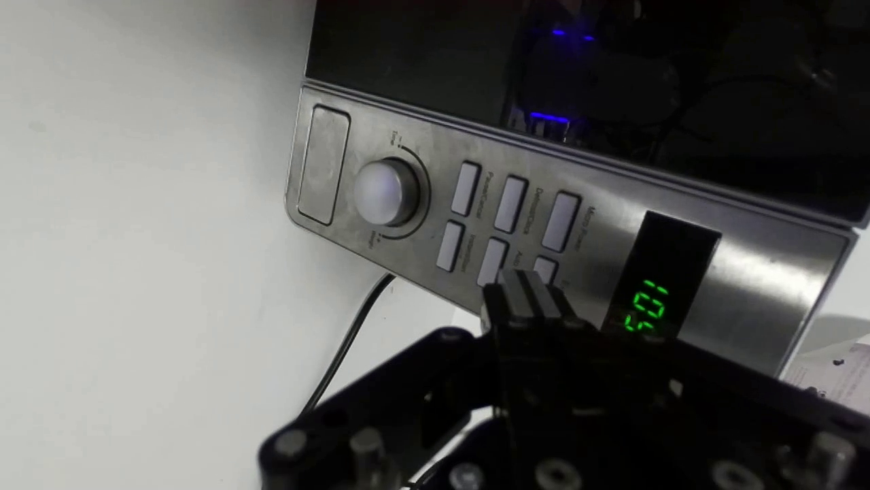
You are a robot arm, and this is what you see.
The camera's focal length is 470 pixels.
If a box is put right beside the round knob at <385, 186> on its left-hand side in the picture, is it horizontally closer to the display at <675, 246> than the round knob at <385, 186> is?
No
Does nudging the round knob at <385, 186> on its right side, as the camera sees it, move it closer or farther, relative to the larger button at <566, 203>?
Farther
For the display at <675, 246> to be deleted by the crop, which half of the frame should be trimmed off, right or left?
Right
